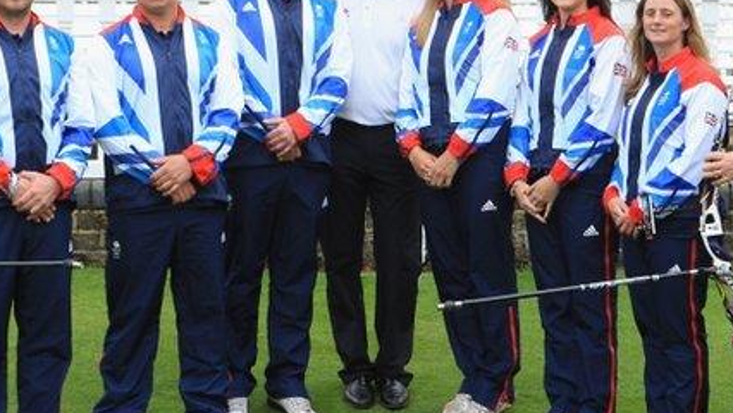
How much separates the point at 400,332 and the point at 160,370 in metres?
1.18

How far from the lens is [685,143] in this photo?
802 cm

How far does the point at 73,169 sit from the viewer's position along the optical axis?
26.1 ft

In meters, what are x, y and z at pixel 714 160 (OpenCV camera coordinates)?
(1.20, -0.16, 7.82)

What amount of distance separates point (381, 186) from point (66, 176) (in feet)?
5.08

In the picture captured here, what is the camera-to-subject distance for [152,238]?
819 centimetres

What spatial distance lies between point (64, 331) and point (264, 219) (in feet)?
3.30

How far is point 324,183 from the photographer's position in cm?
883

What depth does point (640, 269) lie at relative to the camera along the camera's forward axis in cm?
816

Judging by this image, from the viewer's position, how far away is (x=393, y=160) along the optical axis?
8.96m

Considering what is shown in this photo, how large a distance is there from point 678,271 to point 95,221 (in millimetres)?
4909

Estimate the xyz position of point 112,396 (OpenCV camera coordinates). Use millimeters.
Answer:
(-934, 700, 8296)

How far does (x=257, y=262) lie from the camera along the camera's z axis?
8.76 m

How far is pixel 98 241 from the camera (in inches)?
479

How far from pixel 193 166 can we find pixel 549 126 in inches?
54.9

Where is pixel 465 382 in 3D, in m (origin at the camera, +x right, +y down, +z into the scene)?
(0.39, 0.70, 8.95)

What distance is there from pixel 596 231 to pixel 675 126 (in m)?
0.59

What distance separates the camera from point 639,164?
8.14 m
